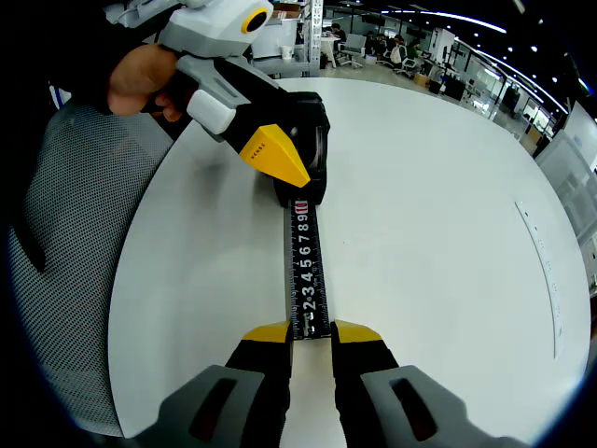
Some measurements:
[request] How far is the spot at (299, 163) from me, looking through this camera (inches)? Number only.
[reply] 5.1
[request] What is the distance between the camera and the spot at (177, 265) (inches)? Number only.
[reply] 5.7
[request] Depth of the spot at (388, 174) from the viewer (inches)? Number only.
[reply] 8.1
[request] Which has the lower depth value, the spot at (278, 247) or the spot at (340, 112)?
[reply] spot at (278, 247)
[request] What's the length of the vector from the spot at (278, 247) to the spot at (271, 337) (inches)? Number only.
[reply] 3.2
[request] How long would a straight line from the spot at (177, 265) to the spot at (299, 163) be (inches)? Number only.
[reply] 5.3
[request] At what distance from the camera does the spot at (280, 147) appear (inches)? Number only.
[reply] 4.6
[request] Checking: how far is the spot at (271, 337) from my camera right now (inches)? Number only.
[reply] 3.4
